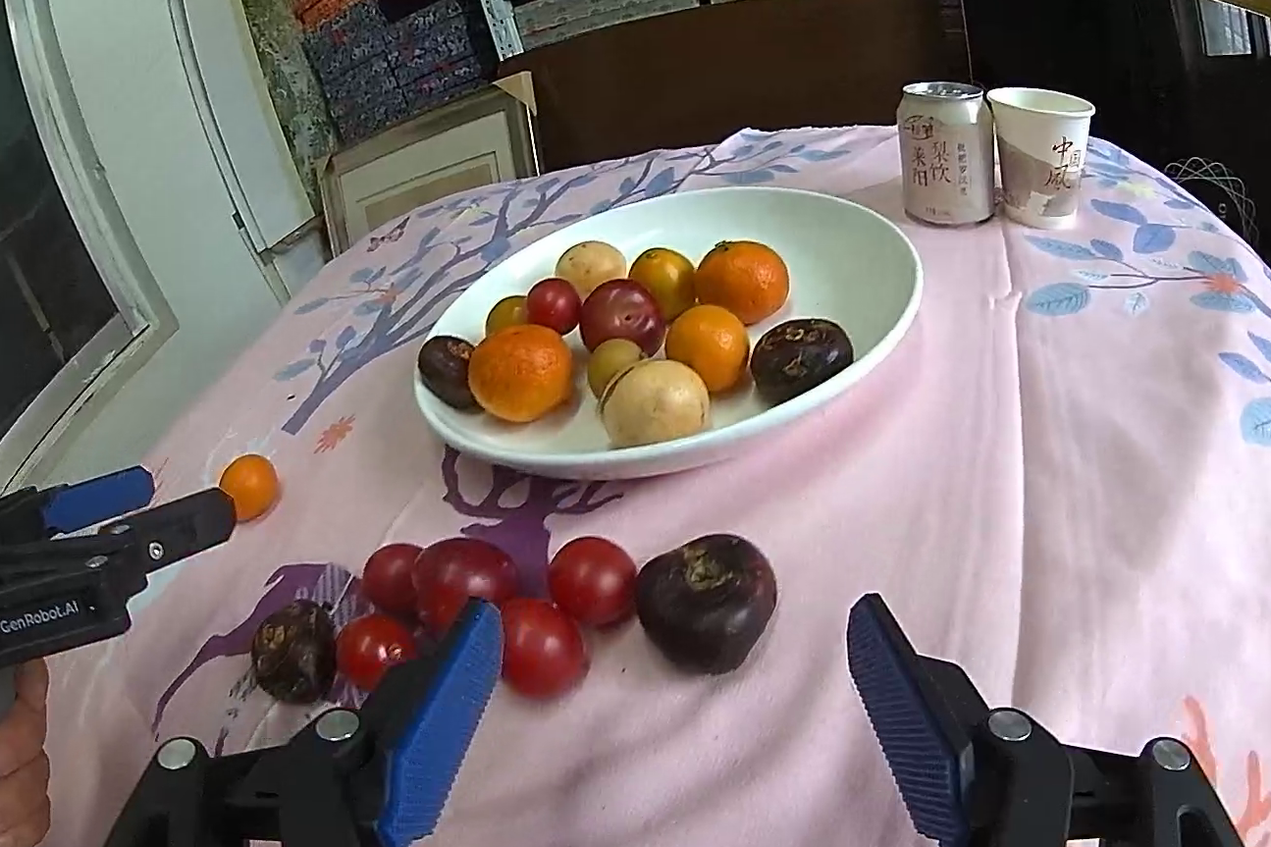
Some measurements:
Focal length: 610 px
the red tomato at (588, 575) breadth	2.8 cm
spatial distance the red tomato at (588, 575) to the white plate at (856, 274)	21.0 cm
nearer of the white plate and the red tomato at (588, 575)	the red tomato
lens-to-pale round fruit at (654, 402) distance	21.9 cm
